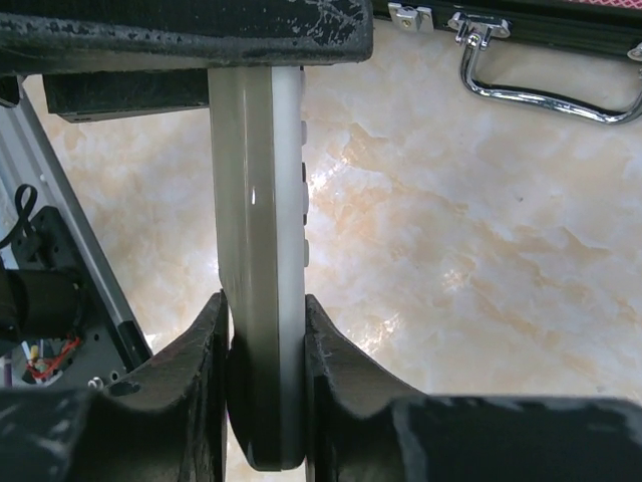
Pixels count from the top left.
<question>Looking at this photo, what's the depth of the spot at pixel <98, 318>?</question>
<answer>Approx. 372 millimetres.</answer>
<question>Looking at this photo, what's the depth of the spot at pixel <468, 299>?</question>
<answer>Approx. 284 millimetres.</answer>
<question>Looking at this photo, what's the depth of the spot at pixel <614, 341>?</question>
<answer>Approx. 257 millimetres.</answer>
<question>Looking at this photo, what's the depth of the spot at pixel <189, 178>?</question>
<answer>Approx. 365 millimetres.</answer>
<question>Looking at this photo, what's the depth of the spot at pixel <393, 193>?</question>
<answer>Approx. 306 millimetres.</answer>
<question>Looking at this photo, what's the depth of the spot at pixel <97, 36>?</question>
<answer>Approx. 66 millimetres.</answer>
